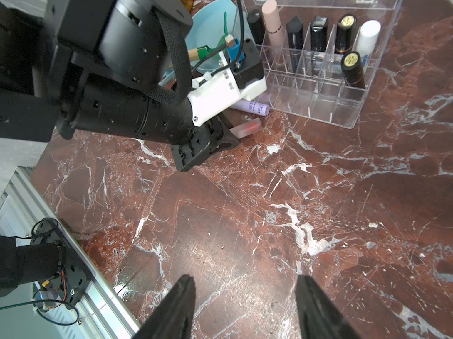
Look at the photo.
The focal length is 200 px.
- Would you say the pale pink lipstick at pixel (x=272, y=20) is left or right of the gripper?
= right
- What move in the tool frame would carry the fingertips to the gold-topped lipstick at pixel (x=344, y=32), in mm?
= right by 109 / up by 117 / forward by 197
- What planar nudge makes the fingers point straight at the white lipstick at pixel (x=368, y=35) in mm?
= right by 133 / up by 114
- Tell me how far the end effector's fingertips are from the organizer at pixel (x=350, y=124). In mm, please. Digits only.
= 251
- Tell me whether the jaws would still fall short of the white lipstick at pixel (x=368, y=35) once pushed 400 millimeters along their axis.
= no
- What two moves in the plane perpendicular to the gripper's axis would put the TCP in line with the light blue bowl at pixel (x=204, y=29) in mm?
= left by 82 / up by 145
